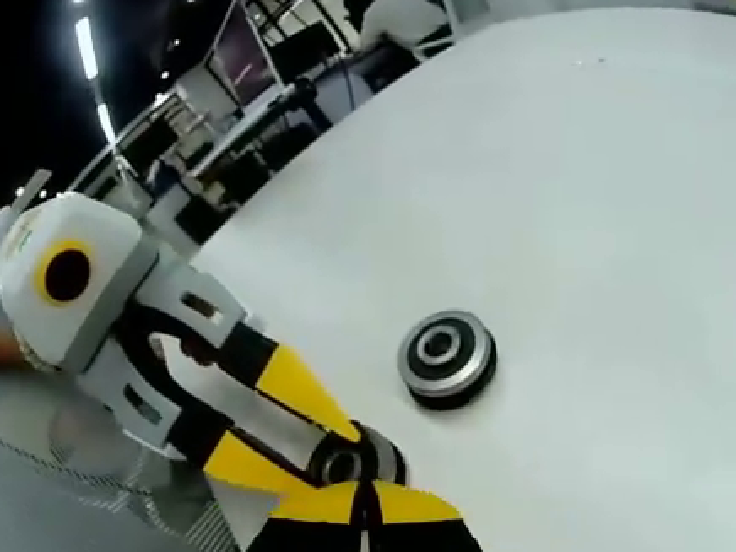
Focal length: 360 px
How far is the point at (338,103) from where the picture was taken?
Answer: 191.0 cm.
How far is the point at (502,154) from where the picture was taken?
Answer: 27.1 cm.
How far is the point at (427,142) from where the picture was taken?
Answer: 36.2 cm.
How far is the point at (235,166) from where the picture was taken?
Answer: 299.9 cm.
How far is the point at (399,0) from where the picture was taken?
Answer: 154.7 cm.
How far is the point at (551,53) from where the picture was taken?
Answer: 41.9 cm.
